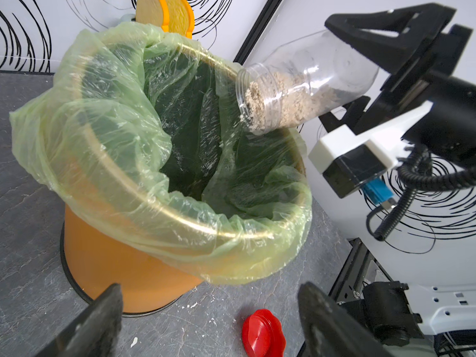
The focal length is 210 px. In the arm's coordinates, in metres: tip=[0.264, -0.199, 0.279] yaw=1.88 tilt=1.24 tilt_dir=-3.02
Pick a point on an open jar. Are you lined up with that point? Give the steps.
Open jar: pixel (308, 81)
Where the gripper would land, going straight down: (107, 341)
Gap right in the picture: about 0.079 m
Gap up in the picture: about 0.166 m
Picture right, in the arm's axes = (cos(yaw), sin(yaw)) = (cos(1.88), sin(1.88)) = (-0.304, 0.953)
Picture up, in the arm's axes = (-sin(yaw), cos(yaw)) = (-0.953, -0.304)
Move = gap right * picture right + gap up * picture up = 0.079 * (-0.304, 0.953) + 0.166 * (-0.953, -0.304) = (-0.182, 0.025) m
Goal = tip + move = (0.264, -0.199) + (-0.182, 0.025) = (0.082, -0.174) m
Length of the move = sqrt((-0.182)^2 + 0.025^2) = 0.184 m
Lined up (within 0.02 m)? 0.184 >= 0.02, so no
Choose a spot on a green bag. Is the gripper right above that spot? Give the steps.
Green bag: pixel (92, 133)
Where the gripper would land, going straight down: (107, 341)
Gap right in the picture: about -0.071 m
Gap up in the picture: about 0.067 m
Picture right, in the arm's axes = (cos(yaw), sin(yaw)) = (cos(1.88), sin(1.88)) = (-0.304, 0.953)
Picture up, in the arm's axes = (-sin(yaw), cos(yaw)) = (-0.953, -0.304)
Move = gap right * picture right + gap up * picture up = -0.071 * (-0.304, 0.953) + 0.067 * (-0.953, -0.304) = (-0.042, -0.088) m
Goal = tip + move = (0.264, -0.199) + (-0.042, -0.088) = (0.222, -0.287) m
Length of the move = sqrt((-0.042)^2 + (-0.088)^2) = 0.098 m
Lined up (within 0.02 m)? 0.098 >= 0.02, so no
